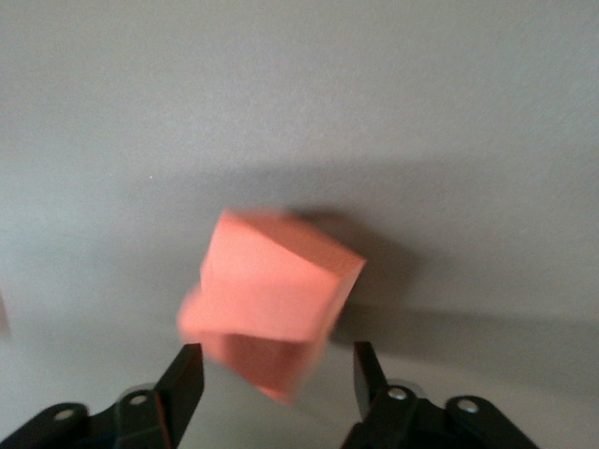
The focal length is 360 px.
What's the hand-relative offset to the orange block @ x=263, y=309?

0 inches left / 1 inch up / 1 inch back

